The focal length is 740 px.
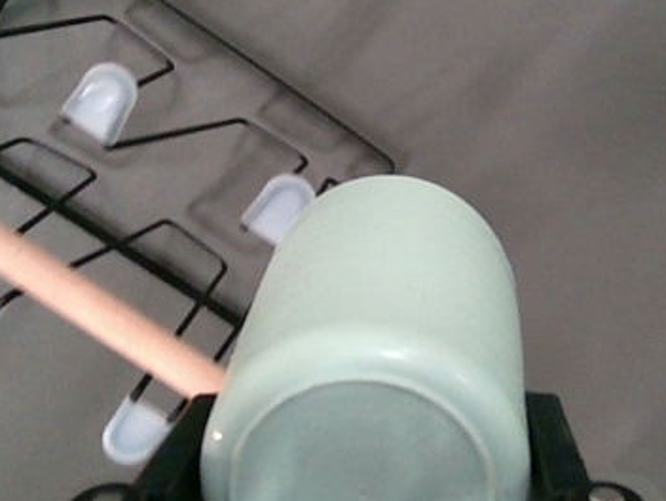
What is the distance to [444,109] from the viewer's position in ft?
1.296

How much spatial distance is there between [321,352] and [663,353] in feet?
1.212

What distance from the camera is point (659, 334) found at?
0.429 metres

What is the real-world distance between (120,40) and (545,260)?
0.871ft

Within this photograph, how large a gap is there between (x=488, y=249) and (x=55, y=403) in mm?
365

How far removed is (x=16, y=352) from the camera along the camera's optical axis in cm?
46.1

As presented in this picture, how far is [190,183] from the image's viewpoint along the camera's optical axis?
41.9cm

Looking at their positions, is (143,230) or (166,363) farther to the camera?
(143,230)

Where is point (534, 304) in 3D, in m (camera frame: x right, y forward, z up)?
(0.119, 0.428, -0.032)

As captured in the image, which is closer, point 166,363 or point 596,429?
point 166,363

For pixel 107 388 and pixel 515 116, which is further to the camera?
pixel 107 388

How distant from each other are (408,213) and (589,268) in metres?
0.271

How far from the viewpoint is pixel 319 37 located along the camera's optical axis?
0.388 meters

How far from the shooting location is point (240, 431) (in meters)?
0.130

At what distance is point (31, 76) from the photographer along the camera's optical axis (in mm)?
407

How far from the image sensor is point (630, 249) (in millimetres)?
413

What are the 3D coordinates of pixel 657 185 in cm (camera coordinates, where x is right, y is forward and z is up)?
(18.5, 40.0, 3.7)

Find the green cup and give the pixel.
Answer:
[369, 410]
